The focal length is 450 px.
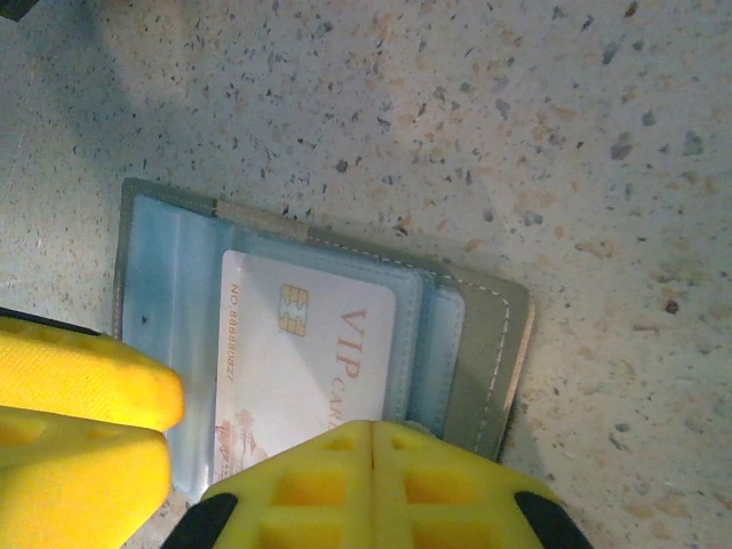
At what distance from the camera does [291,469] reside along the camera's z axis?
7.1 cm

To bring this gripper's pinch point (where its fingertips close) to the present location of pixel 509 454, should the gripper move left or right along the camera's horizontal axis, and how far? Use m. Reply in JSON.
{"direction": "right", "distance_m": 0.027}

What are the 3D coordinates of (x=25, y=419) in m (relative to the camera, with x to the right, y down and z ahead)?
(-0.065, 0.026, 0.084)

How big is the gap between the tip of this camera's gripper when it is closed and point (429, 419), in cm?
1.3

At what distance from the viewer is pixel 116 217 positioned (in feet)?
0.633

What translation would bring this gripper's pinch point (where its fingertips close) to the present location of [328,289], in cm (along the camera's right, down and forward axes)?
(-1.0, -3.2, 0.7)

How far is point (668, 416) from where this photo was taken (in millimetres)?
72

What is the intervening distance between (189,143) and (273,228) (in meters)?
0.058

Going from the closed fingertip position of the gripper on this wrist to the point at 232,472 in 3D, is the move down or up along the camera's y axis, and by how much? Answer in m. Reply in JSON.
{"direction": "down", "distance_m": 0.020}

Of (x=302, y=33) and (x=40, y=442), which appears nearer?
(x=40, y=442)

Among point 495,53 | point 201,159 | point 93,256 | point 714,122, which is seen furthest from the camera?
point 93,256

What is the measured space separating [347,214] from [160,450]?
6.8 centimetres

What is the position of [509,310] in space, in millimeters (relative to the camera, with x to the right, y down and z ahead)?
(28, 6, 88)

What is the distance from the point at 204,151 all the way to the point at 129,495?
10.7cm

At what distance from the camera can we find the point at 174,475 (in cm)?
15.3

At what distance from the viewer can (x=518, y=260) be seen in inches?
3.41

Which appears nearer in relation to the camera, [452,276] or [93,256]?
[452,276]

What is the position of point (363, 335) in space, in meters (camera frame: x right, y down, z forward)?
(-0.001, 0.012, 0.095)

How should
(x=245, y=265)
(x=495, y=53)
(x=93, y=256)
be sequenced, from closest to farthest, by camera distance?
(x=495, y=53) → (x=245, y=265) → (x=93, y=256)

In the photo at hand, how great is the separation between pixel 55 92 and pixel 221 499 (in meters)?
0.258

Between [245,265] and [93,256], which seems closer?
[245,265]

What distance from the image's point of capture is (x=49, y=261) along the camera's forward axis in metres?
0.245

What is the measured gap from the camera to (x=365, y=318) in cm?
9.4

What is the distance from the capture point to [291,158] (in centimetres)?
12.4

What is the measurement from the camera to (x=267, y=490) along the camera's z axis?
6.5 cm

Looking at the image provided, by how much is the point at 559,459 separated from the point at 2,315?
0.504 feet
